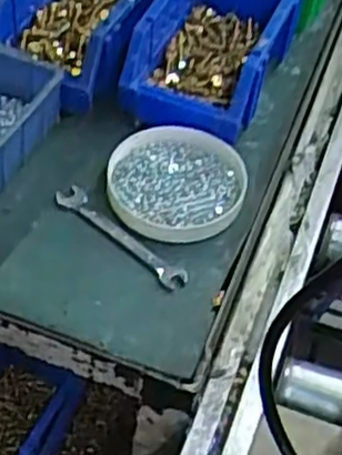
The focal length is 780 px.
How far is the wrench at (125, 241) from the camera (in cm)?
58.5
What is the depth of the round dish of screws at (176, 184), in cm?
60.2
